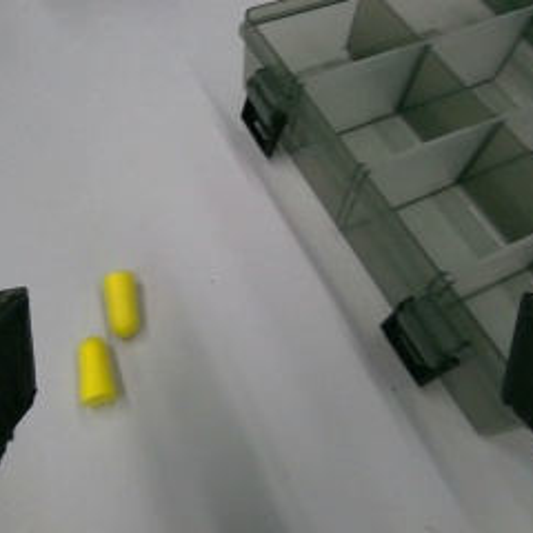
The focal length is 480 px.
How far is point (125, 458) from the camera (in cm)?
16.7
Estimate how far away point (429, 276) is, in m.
0.16
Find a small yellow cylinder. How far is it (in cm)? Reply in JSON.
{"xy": [96, 380], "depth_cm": 16.9}
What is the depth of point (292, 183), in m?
0.22
